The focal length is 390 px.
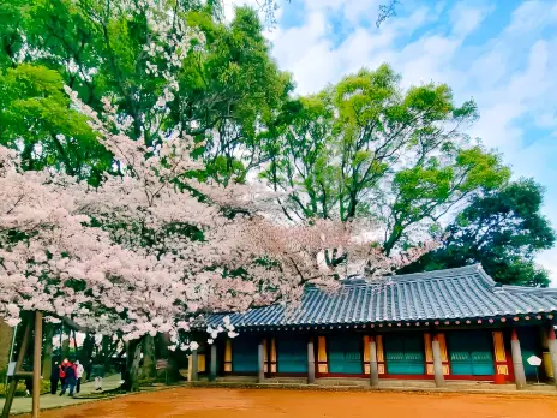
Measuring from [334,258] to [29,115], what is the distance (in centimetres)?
1672

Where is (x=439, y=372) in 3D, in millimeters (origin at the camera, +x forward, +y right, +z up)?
(16113, 6502, -6627)

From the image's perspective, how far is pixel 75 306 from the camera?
374 inches

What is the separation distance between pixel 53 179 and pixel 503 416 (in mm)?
14714

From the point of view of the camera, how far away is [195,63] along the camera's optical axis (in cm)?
1648

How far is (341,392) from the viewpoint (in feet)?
53.3

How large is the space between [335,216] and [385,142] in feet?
17.2

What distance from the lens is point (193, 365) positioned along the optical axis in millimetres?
20373

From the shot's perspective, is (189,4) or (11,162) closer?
(11,162)

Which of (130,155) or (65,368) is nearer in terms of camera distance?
(130,155)

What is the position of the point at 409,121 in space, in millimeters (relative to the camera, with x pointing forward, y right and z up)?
(22533, 7424, 4933)

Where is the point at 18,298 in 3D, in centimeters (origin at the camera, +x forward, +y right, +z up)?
(844, -580, -199)

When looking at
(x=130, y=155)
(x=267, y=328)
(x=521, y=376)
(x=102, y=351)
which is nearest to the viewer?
(x=130, y=155)

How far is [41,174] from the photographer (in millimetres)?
11897

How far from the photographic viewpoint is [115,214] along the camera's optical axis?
13.4 metres

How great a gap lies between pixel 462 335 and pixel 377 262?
5.19 meters

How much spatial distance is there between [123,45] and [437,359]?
1754cm

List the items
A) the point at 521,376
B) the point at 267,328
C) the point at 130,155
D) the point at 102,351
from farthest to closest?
the point at 102,351 > the point at 267,328 > the point at 521,376 > the point at 130,155

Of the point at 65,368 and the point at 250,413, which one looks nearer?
the point at 250,413

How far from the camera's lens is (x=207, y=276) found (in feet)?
46.1

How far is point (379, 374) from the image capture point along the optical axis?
17589mm

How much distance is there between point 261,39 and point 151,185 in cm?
899

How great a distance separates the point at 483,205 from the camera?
1082 inches
